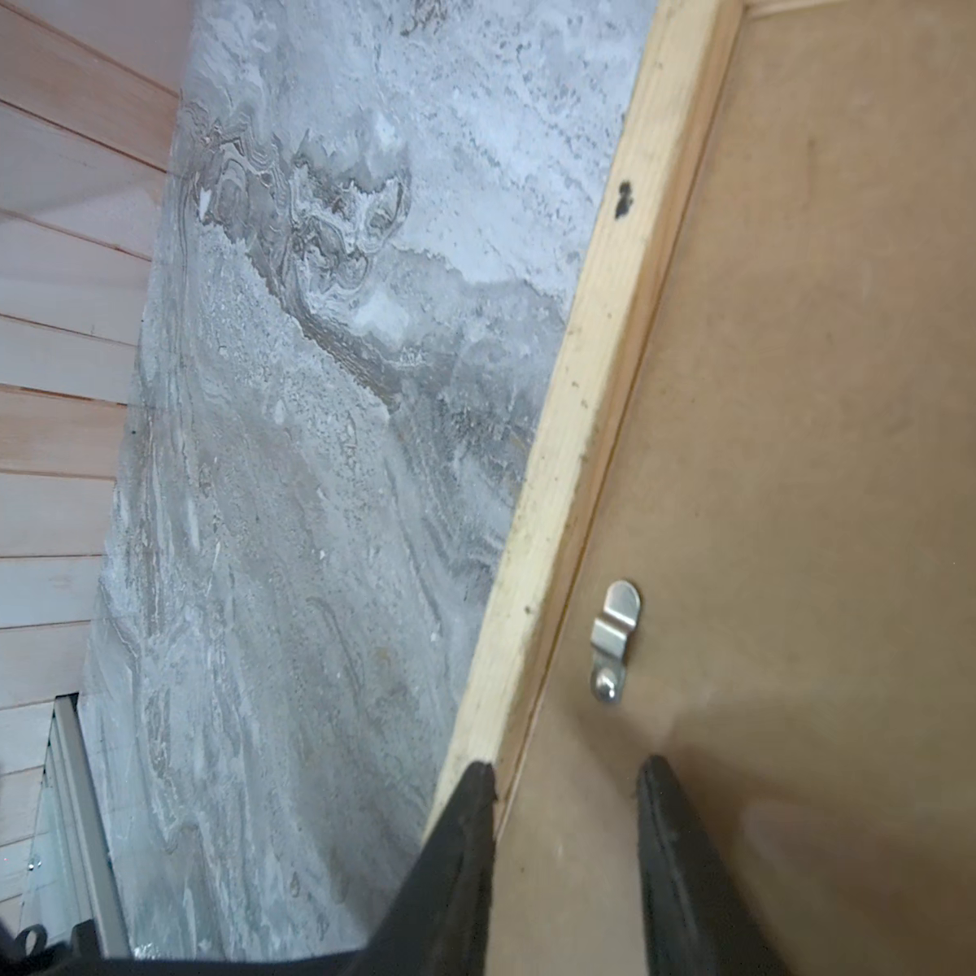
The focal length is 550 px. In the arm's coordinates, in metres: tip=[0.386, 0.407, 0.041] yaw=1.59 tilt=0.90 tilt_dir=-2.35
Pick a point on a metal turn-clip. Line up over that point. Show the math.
Metal turn-clip: pixel (616, 637)
Where the gripper would land: (602, 768)
Gap right in the picture: about 0.004 m
Gap up in the picture: about 0.023 m
Picture right, in the arm's axes = (cos(yaw), sin(yaw)) = (cos(1.59), sin(1.59)) = (-0.019, 1.000)
Picture up, in the arm's axes = (-sin(yaw), cos(yaw)) = (-1.000, -0.019)
Move = gap right * picture right + gap up * picture up = 0.004 * (-0.019, 1.000) + 0.023 * (-1.000, -0.019) = (-0.023, 0.004) m
New position = tip + move = (0.386, 0.407) + (-0.023, 0.004) = (0.363, 0.411) m
Distance to move = sqrt((-0.023)^2 + 0.004^2) = 0.023 m
Lined up to begin with (within 0.02 m)? 0.023 >= 0.02, so no
